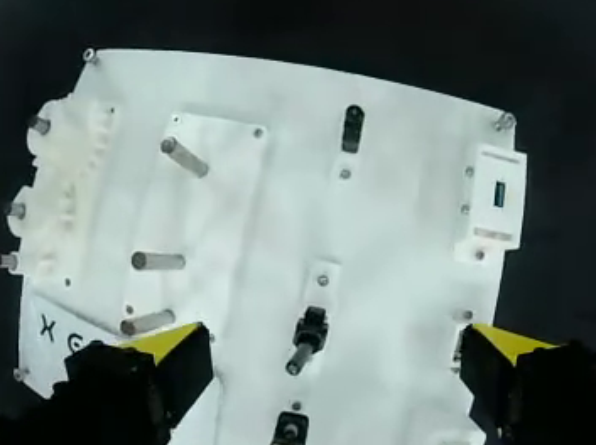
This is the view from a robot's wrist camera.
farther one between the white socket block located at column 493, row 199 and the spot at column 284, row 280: the spot at column 284, row 280
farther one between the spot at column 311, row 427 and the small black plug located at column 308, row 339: the spot at column 311, row 427
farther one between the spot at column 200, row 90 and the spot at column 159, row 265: the spot at column 200, row 90
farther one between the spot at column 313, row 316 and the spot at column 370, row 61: the spot at column 370, row 61
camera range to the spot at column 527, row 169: 7 inches
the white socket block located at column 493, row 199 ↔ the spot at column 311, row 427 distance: 6 inches
